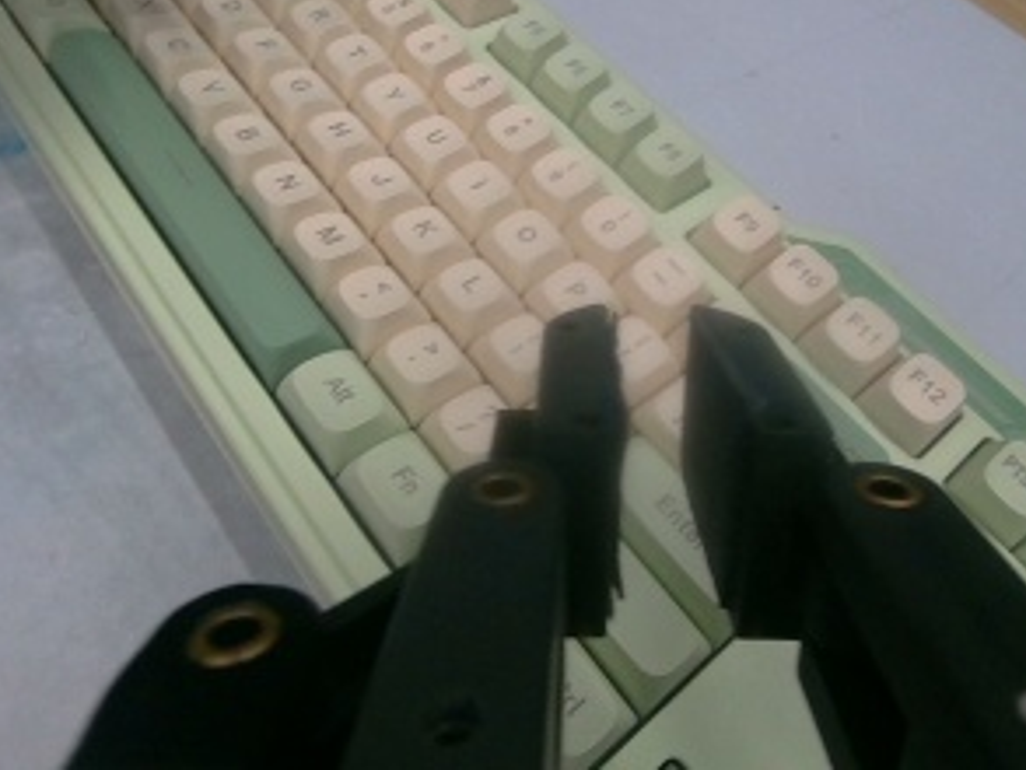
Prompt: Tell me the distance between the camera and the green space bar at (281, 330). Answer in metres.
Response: 0.156 m from the camera.

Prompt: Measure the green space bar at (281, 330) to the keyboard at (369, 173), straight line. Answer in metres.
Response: I get 0.048 m.

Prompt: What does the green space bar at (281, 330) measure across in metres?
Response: Approximately 0.016 m.

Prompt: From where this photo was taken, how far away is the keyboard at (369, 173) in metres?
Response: 0.182 m or so.

